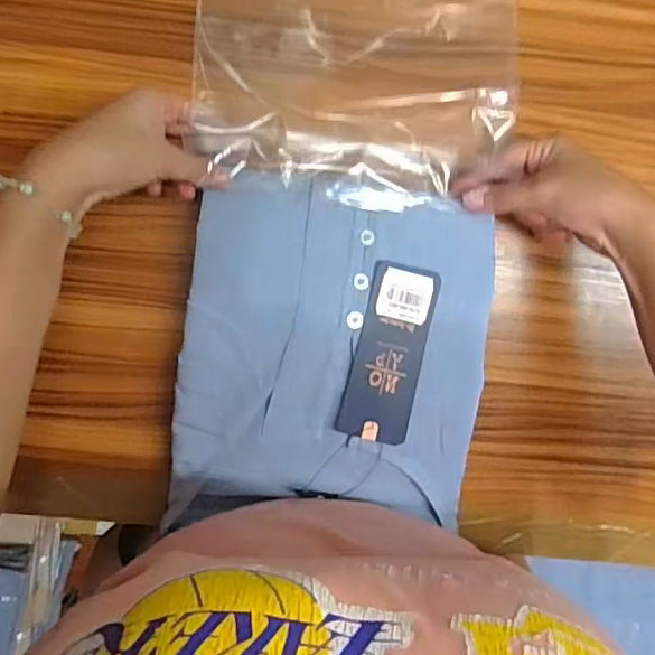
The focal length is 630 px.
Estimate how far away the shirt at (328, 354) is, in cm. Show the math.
Endpoints: (316, 179), (316, 496)
True span ≈ 22.0 cm
Span in the image = 496 − 179 = 317 px
Depth = focal length × true span ÷ span in the image = 630 × 22.0 ÷ 317 = 43.7 cm
